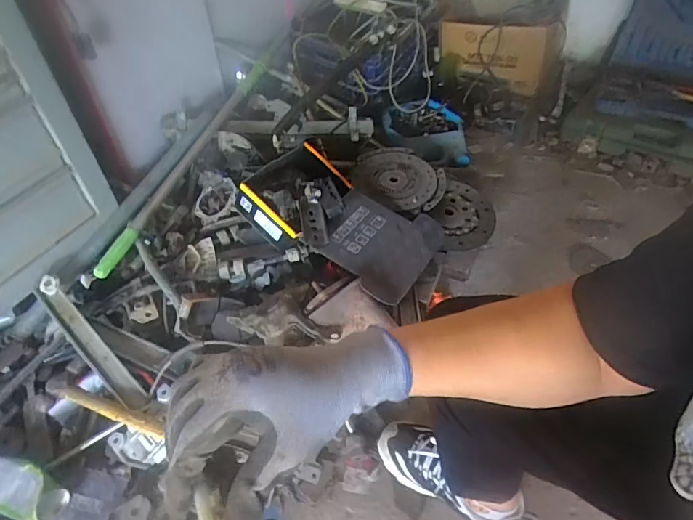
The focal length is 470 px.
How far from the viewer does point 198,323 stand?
93.0cm

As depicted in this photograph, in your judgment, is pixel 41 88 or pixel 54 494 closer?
pixel 54 494

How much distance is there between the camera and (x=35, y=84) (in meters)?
0.845

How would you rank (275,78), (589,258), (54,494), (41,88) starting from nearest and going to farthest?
1. (54,494)
2. (41,88)
3. (589,258)
4. (275,78)

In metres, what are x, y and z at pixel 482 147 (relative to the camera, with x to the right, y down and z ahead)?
(0.415, -0.344, 1.419)

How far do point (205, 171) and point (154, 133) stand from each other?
0.232 meters

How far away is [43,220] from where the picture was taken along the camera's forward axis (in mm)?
933

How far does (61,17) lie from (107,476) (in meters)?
0.828

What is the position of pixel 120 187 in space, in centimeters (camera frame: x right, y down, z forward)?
(-53.5, -17.1, 110.1)

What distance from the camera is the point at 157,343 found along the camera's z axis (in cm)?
90.8

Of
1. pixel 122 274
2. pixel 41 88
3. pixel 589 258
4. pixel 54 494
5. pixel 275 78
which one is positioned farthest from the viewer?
pixel 275 78

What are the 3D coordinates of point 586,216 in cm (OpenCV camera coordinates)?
(63.7, -11.5, 123.5)

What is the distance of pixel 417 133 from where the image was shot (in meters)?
1.329

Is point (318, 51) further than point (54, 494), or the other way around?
point (318, 51)

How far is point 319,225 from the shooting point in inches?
37.94

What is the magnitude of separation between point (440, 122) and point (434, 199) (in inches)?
16.65

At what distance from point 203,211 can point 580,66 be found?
1370 mm

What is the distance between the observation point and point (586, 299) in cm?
36.6

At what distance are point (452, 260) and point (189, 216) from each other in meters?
0.624

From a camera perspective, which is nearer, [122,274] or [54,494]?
[54,494]

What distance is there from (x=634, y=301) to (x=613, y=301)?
1.4 centimetres

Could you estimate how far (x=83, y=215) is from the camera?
39.68 inches

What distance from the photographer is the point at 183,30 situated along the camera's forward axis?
1.198 meters
